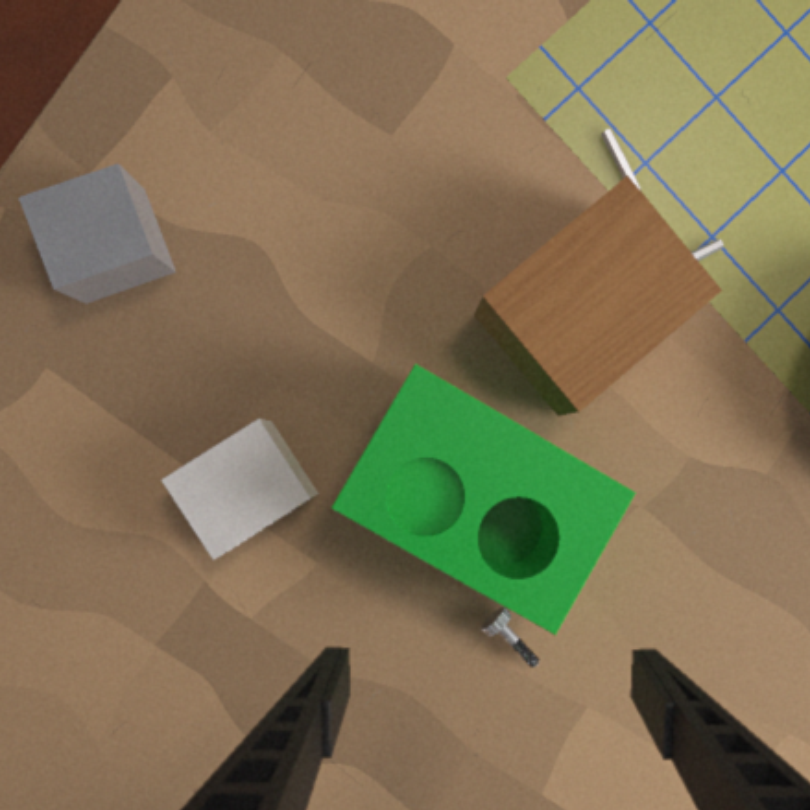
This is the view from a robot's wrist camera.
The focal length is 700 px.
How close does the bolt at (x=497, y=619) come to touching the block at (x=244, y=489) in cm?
roughly 9.7 centimetres

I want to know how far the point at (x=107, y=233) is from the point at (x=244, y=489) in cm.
roughly 12.0 centimetres

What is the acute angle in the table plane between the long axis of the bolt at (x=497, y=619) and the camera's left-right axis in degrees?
roughly 47°

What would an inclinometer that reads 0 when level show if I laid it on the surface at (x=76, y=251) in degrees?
roughly 0°

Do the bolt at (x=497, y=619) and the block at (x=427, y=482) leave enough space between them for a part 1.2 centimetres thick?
no

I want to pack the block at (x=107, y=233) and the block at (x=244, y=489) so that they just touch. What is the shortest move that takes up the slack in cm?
roughly 8.1 centimetres

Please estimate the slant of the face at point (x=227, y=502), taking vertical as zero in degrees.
roughly 90°

